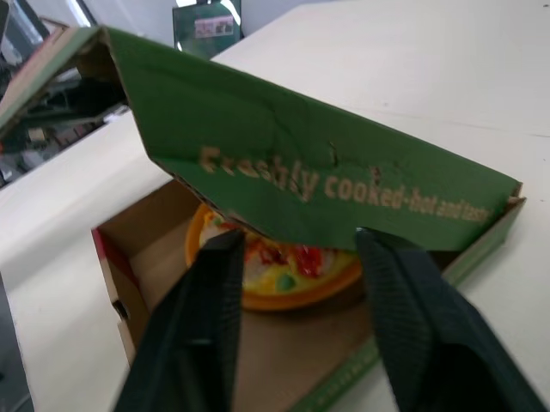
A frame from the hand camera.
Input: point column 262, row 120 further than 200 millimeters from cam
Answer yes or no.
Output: no
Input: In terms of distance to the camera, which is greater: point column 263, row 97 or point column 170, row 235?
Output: point column 170, row 235
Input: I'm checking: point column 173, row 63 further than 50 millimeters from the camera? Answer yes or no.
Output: yes
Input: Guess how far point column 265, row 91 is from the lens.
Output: 84 millimeters
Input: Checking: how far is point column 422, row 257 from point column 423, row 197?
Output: 71 millimeters
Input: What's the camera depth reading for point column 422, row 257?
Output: 74 millimeters
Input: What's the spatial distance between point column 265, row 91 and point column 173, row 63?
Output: 23 millimeters
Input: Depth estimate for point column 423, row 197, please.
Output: 138 millimeters
